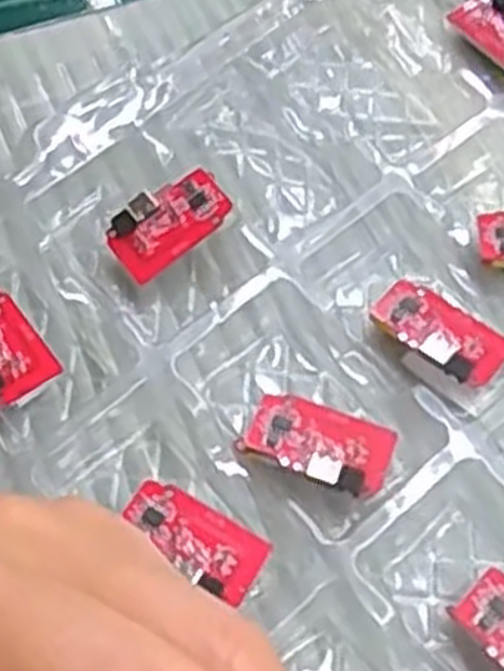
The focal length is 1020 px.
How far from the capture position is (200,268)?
293 mm

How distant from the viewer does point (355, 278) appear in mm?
298

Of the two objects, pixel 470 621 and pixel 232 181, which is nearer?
pixel 470 621

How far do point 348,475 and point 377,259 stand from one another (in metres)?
0.07

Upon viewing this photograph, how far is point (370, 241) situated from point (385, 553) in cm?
9.1

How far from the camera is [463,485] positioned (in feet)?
0.89

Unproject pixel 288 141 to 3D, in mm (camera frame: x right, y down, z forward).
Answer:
(11, -60, 313)

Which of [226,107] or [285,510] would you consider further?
[226,107]

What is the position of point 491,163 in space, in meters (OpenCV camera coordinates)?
(0.074, -0.054, 0.320)

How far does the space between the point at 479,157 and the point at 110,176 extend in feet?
0.37

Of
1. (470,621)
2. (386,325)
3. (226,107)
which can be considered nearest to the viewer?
(470,621)

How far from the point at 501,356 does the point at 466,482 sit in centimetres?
3.5

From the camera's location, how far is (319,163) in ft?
1.01

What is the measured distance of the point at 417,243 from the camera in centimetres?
30.6

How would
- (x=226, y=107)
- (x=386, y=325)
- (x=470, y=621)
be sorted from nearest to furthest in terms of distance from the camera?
(x=470, y=621) < (x=386, y=325) < (x=226, y=107)

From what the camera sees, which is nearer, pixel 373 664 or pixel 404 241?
pixel 373 664

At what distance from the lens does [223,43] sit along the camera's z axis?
31.8 centimetres

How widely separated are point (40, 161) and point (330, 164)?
87 millimetres

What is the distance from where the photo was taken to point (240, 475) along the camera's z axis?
264 millimetres

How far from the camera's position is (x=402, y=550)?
0.859 ft

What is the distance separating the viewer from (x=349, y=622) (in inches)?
10.04

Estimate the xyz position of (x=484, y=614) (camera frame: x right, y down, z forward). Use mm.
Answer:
(53, 63, 247)

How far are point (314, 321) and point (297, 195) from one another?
40 mm
